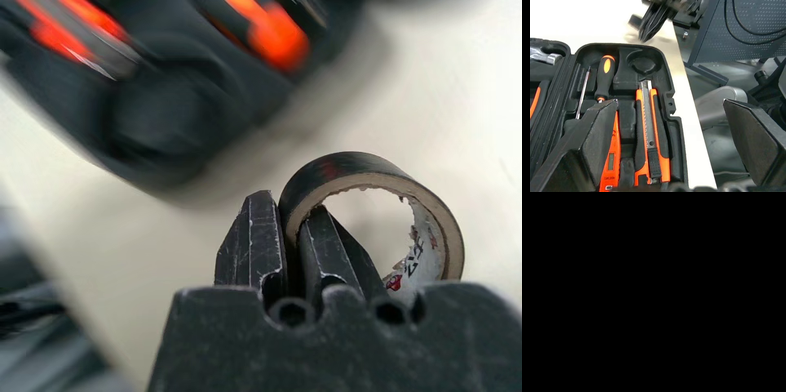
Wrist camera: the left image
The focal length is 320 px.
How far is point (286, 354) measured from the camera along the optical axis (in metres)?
0.049

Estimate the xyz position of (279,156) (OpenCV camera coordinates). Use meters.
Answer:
(0.009, -0.015, 0.131)

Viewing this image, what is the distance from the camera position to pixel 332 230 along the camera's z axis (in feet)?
0.248

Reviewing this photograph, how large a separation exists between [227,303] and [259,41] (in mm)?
114

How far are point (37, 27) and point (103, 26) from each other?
0.092ft

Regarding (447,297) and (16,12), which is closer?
(447,297)

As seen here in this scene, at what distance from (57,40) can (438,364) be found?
17.1cm

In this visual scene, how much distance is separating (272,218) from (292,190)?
19 millimetres

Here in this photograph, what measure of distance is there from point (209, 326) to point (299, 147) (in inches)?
3.62

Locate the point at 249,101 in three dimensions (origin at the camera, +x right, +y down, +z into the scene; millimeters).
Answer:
(-3, -35, 124)

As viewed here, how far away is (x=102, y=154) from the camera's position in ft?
0.366

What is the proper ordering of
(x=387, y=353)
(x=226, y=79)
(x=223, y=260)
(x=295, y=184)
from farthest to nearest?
(x=226, y=79) → (x=295, y=184) → (x=223, y=260) → (x=387, y=353)

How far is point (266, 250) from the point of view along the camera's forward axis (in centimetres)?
6.7

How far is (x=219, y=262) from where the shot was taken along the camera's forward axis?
70 millimetres

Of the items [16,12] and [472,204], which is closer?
[472,204]

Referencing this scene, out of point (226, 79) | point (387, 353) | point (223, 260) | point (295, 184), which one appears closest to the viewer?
point (387, 353)

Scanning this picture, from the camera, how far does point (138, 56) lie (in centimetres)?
13.6

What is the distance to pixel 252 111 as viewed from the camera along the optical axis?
12.5cm

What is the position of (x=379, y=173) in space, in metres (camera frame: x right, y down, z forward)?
(0.029, -0.005, 0.076)

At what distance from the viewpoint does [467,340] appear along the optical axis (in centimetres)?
5.0

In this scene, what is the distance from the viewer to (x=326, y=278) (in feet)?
0.201

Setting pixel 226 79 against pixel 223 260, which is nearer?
pixel 223 260
